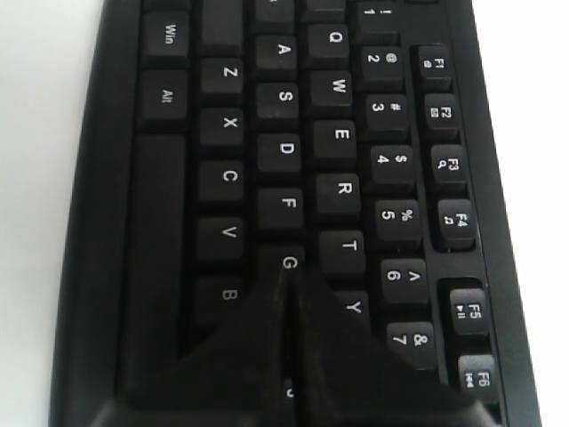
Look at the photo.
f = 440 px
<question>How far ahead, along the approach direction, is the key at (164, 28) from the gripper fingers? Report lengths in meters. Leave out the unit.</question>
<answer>0.065</answer>
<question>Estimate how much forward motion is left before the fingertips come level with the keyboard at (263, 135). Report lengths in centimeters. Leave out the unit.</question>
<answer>4.3</answer>
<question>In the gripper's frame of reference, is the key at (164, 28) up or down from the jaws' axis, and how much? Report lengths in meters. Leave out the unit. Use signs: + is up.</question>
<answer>0.074</answer>
